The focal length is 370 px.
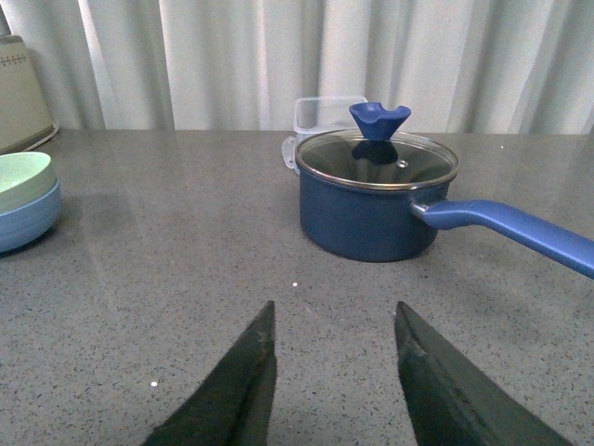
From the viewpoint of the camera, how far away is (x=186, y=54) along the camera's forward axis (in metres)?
0.713

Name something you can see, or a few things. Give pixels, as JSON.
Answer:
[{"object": "green bowl", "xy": [22, 178]}]

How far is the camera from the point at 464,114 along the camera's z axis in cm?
77.5

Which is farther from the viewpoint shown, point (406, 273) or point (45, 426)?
point (406, 273)

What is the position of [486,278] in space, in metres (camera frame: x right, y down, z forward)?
(0.185, 0.050, 0.360)

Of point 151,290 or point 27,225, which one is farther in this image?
point 27,225

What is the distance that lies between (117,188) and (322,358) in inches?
16.27

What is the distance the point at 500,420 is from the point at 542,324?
0.999ft

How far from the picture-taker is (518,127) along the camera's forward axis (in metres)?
0.778

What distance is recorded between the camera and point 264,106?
0.771m

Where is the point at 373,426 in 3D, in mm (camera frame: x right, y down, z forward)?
(48, 126, 233)

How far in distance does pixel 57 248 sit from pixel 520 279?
484mm

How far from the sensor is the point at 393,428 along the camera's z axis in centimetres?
23.1

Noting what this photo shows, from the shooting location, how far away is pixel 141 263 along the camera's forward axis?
0.379m

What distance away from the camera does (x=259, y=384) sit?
0.074 m

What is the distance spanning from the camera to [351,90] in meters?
0.728

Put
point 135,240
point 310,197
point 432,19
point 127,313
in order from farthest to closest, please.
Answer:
point 432,19, point 135,240, point 310,197, point 127,313

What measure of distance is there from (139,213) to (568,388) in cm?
46.6
